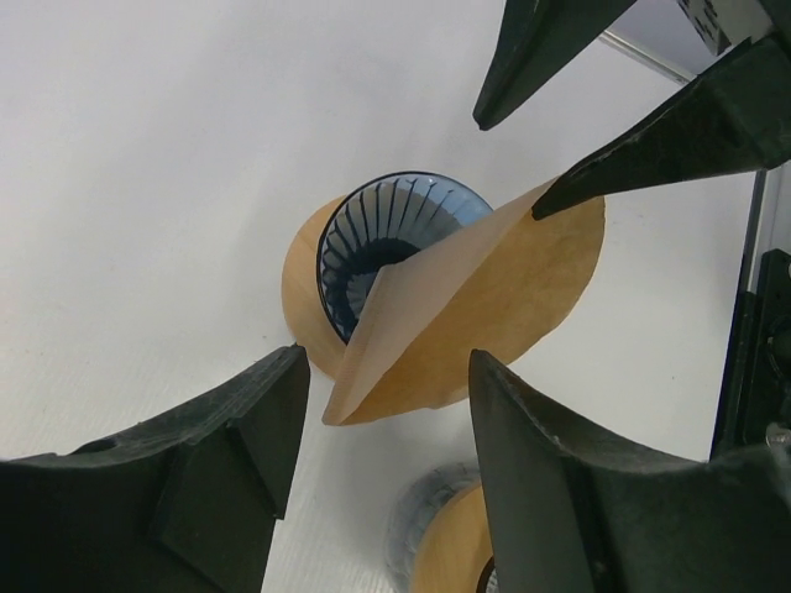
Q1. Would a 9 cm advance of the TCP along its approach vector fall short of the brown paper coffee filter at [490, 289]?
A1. Nope.

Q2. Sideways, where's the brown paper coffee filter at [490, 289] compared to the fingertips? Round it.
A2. 4 cm right.

